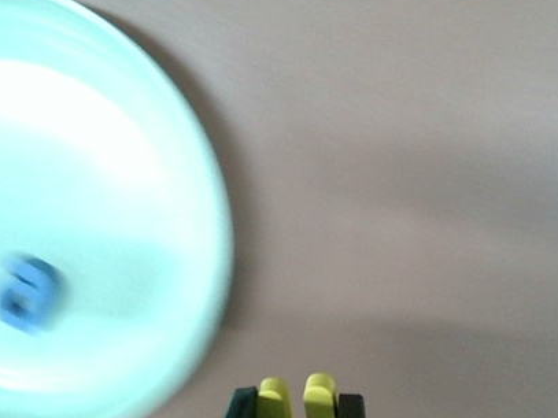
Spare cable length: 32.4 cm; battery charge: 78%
Question: What's the depth of the surface at x=490, y=217 in this frame?
Answer: 0.230m

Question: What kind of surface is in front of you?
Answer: It is a plain, smooth-looking greyish-brown surface.

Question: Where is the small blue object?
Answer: The small blue object is on the pale mint-green plate.

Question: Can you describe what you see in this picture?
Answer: A pale mint-green round plate with a small blue object on it is partly in view at the left, on a plain greyish-brown surface, with two yellow-tipped gripper fingers at the bottom edge.

Question: Quick one: depth of the blue rounded letter at x=26, y=292?
Answer: 0.251m

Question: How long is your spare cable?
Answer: The spare cable is 32.4 cm long.

Question: What is the distance between the surface at x=184, y=144 and the surface at x=490, y=217, measured point to point?
Answer: 0.136m

Question: How far is it from the green plate at x=93, y=177 over to the blue rounded letter at x=26, y=292?
Answer: 0.063m

